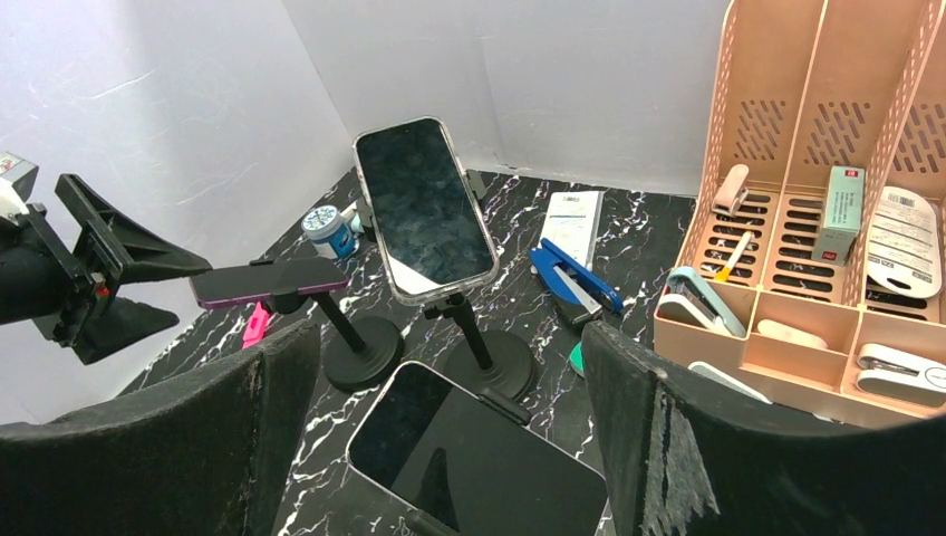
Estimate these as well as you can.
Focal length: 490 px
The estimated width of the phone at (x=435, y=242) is 0.074 m.
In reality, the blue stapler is 0.057 m wide.
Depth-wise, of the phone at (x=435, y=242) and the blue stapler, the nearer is the phone.
